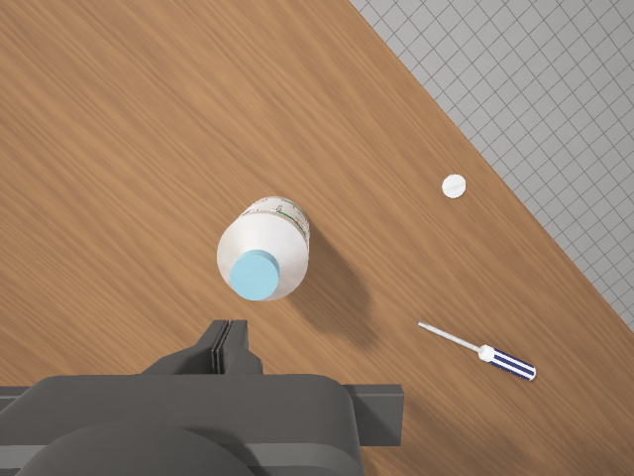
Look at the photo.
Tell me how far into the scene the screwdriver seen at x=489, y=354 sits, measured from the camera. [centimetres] 38.0 cm.
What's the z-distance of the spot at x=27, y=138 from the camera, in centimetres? 33.9 cm.
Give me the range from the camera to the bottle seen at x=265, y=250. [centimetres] 24.4 cm.
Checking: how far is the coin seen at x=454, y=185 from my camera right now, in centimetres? 35.2 cm.
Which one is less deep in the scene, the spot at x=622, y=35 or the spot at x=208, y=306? The spot at x=208, y=306.
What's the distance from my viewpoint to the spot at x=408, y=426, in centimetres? 41.8 cm.
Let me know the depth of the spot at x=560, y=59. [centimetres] 93.6 cm.
